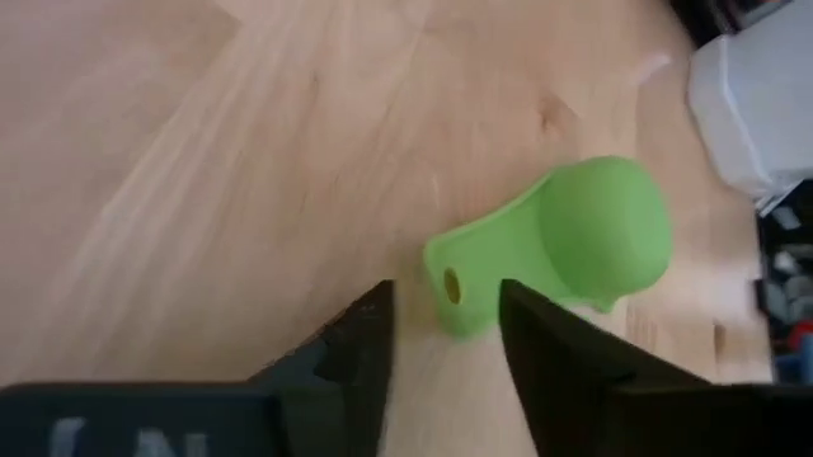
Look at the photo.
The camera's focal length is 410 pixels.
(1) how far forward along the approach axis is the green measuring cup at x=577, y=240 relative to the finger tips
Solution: 4 cm
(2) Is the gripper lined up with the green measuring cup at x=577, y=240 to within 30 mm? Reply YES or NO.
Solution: NO
